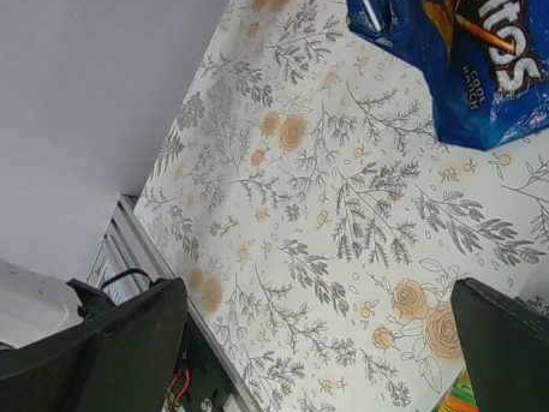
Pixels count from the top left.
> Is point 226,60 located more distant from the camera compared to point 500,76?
yes
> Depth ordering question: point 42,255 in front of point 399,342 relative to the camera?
no
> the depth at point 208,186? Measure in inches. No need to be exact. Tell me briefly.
It's about 23 inches away.
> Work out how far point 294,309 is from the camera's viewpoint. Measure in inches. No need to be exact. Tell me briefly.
It's 17 inches away.
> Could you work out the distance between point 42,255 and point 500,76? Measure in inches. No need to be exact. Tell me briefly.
It comes to 27 inches.
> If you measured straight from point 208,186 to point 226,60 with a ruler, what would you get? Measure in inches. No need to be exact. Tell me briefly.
7 inches
